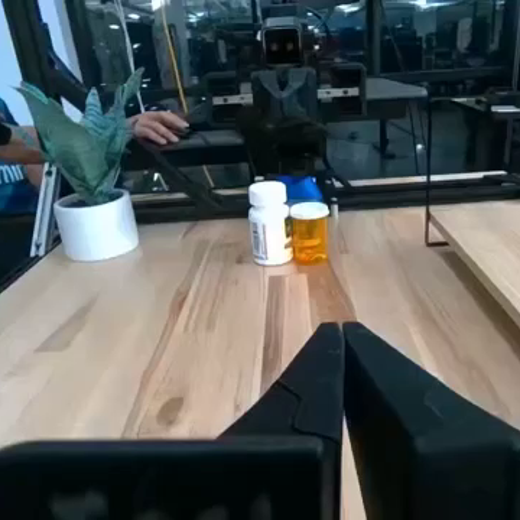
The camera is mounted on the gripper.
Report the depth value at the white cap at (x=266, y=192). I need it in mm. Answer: 536 millimetres
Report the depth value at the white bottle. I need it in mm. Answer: 562 millimetres
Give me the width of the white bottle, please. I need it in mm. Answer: 43 millimetres
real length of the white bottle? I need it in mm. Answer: 99 millimetres
